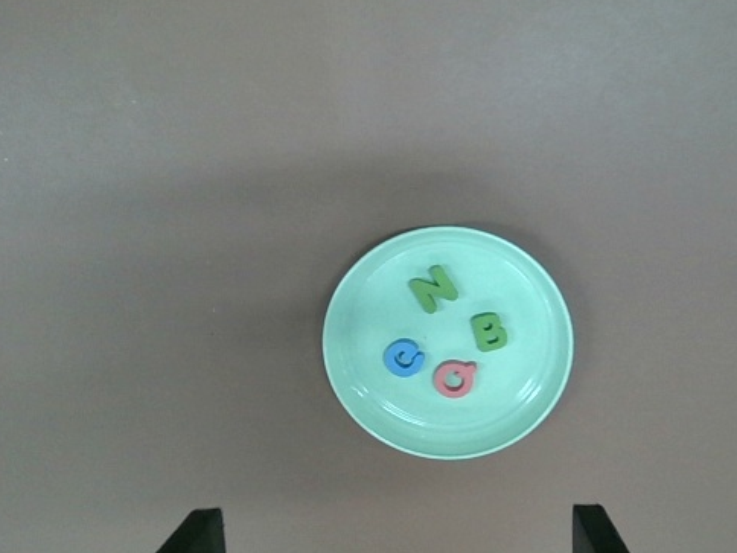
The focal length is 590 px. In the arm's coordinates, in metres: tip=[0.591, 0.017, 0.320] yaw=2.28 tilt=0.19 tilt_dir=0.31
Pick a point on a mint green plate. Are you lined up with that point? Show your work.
Mint green plate: pixel (414, 405)
Going straight down, the gripper lands at: (449, 263)
Error right in the picture ~ -0.031 m
Error up in the picture ~ -0.125 m
Picture right, in the arm's axes = (cos(yaw), sin(yaw)) = (cos(2.28), sin(2.28)) = (-0.651, 0.759)
Picture up, in the arm's axes = (-sin(yaw), cos(yaw)) = (-0.759, -0.651)
Move = error right * picture right + error up * picture up = -0.031 * (-0.651, 0.759) + (-0.125) * (-0.759, -0.651) = (0.115, 0.058) m
Goal = tip + move = (0.591, 0.017) + (0.115, 0.058) = (0.706, 0.075) m
Length of the move = sqrt(0.115**2 + 0.058**2) = 0.129 m
Lined up (within 0.02 m)? 0.129 >= 0.02, so no
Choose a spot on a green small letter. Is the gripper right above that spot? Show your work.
Green small letter: pixel (431, 288)
Going straight down, the gripper lands at: (449, 263)
Error right in the picture ~ -0.015 m
Error up in the picture ~ -0.020 m
Picture right, in the arm's axes = (cos(yaw), sin(yaw)) = (cos(2.28), sin(2.28)) = (-0.651, 0.759)
Picture up, in the arm's axes = (-sin(yaw), cos(yaw)) = (-0.759, -0.651)
Move = error right * picture right + error up * picture up = -0.015 * (-0.651, 0.759) + (-0.020) * (-0.759, -0.651) = (0.025, 0.002) m
Goal = tip + move = (0.591, 0.017) + (0.025, 0.002) = (0.616, 0.019) m
Length of the move = sqrt(0.025**2 + 0.002**2) = 0.025 m
Lined up (within 0.02 m)? 0.025 >= 0.02, so no
